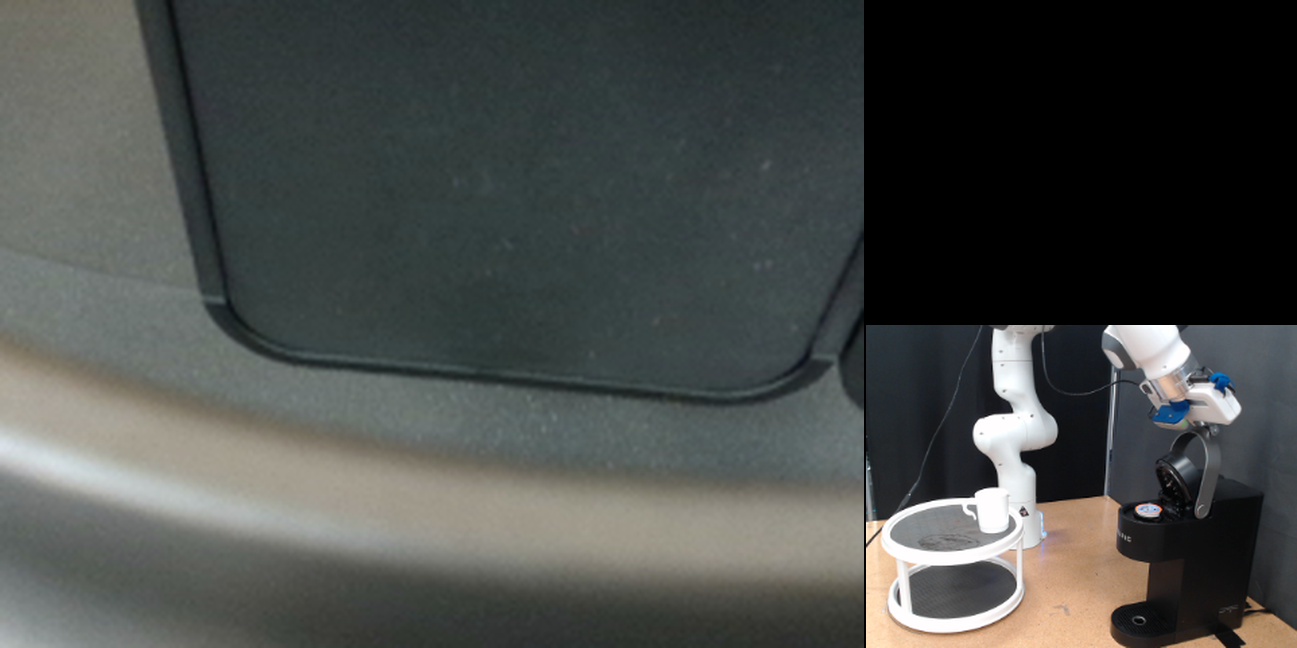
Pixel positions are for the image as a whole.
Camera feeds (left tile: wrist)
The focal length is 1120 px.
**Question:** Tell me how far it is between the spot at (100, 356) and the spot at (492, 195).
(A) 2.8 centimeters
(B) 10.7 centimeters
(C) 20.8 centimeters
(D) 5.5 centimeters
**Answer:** C

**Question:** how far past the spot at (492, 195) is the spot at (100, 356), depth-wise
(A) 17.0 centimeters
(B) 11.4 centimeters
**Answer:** A

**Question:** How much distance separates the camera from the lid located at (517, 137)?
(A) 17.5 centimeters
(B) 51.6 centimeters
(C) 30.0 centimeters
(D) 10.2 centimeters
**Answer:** A

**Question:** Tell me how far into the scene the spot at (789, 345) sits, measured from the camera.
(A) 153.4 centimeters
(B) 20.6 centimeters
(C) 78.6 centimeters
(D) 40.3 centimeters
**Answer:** B

